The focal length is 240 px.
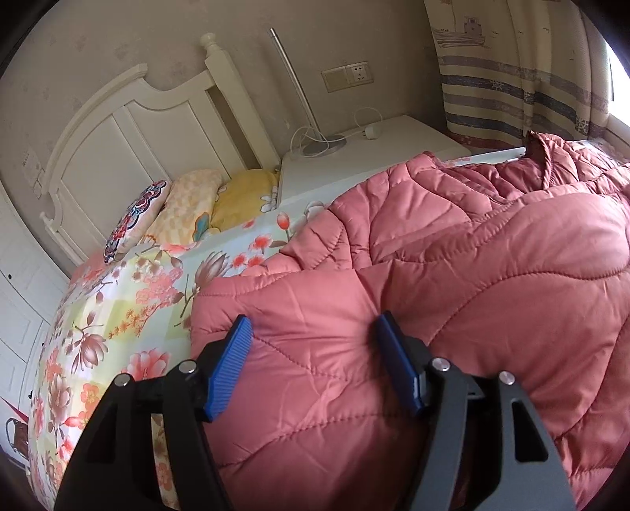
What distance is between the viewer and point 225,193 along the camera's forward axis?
0.77m

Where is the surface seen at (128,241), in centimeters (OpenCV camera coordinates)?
(-57.2, -5.9, 59.7)

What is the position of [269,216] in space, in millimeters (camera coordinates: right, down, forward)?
(-47, -47, 260)

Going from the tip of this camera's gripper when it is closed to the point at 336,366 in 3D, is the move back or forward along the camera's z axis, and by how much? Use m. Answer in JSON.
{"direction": "back", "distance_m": 0.031}

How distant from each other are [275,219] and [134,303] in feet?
0.66

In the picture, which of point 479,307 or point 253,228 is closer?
point 479,307

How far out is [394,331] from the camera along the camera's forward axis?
9.5cm

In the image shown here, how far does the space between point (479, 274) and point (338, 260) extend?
8.2cm

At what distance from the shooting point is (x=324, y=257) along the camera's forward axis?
0.15 meters

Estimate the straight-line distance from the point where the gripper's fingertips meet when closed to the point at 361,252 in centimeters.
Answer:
5.2

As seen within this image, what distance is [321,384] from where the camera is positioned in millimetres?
94

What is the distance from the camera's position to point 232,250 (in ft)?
0.80

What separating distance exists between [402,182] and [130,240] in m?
0.77

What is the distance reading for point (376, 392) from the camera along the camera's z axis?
0.09 meters

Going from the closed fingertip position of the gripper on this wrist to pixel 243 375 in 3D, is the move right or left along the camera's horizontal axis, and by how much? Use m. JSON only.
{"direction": "left", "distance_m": 0.031}

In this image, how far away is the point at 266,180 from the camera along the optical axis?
2.433ft

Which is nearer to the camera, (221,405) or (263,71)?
(221,405)

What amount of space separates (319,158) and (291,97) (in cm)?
28.1

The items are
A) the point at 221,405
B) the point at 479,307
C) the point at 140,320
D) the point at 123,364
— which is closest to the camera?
the point at 221,405

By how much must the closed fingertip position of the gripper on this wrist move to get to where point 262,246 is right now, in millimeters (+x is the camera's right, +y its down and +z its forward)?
(-48, -48, 99)

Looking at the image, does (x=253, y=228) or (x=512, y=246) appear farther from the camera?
(x=253, y=228)

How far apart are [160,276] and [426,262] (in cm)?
28.7

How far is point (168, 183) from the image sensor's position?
755 mm

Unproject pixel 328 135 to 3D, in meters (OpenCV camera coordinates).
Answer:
(0.055, -0.463, 0.817)

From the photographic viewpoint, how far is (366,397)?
3.43 inches

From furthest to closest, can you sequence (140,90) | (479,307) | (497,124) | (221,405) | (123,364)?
1. (140,90)
2. (497,124)
3. (123,364)
4. (479,307)
5. (221,405)

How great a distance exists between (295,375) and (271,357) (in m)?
0.01
